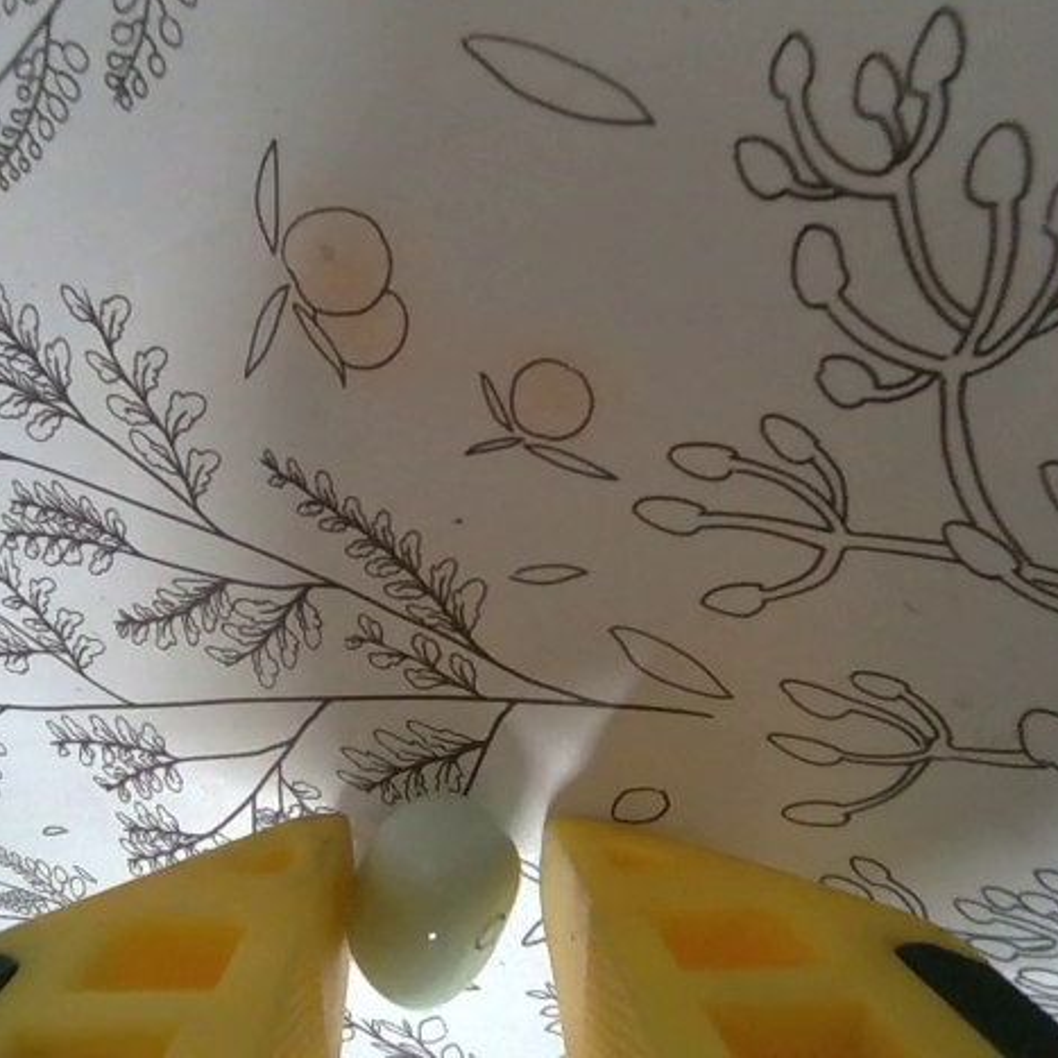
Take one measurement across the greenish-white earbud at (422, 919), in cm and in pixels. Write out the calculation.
True size: about 2.3 cm
Opposite edges: (390, 1000), (471, 798)
Size in the image = sqrt((471 - 390)^2 + (1000 - 798)^2) = 218 px
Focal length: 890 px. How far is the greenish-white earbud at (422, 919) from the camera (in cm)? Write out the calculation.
Distance = focal length * true size / size in the image = 890 * 2.3 / 218 = 9.4 cm
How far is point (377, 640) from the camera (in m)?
0.087
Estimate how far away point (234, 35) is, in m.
0.066
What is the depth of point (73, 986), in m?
0.060
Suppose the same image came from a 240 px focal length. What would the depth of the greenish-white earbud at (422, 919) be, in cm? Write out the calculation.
Distance = focal length * true size / size in the image = 240 * 2.3 / 218 = 2.5 cm
